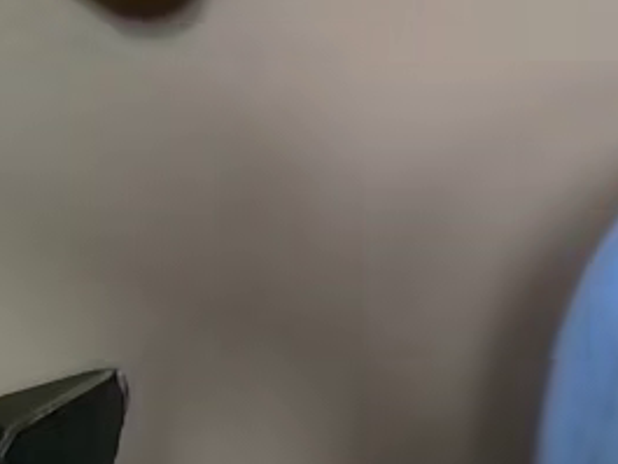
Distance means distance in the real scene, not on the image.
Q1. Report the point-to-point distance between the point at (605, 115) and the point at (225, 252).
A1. Approximately 0.086m

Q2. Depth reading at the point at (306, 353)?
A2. Approximately 0.147m

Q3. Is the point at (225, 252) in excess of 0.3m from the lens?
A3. No

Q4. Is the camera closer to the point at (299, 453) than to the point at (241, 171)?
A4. Yes

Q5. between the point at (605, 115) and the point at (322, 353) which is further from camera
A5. The point at (605, 115)

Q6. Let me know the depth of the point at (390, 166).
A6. Approximately 0.170m

